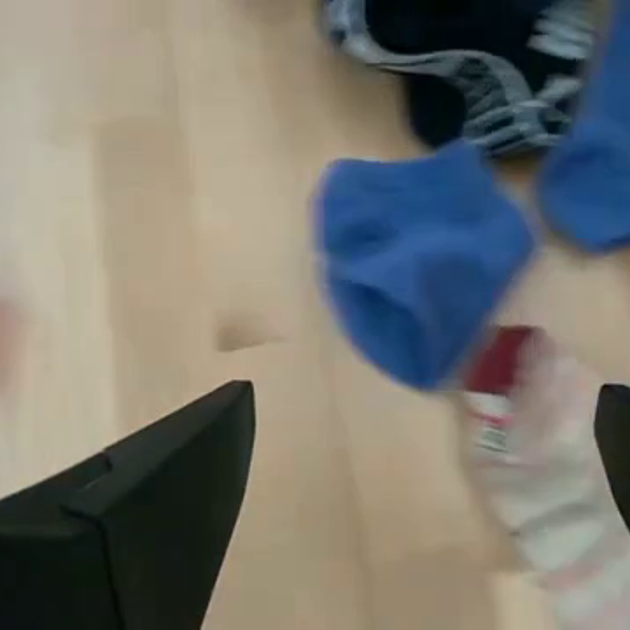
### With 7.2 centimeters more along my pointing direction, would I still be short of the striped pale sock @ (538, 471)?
yes

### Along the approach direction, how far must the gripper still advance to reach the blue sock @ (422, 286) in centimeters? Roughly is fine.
~13 centimeters

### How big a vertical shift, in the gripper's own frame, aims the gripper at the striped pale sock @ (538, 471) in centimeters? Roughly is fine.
down: 8 centimeters

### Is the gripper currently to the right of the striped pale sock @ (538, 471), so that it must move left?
no

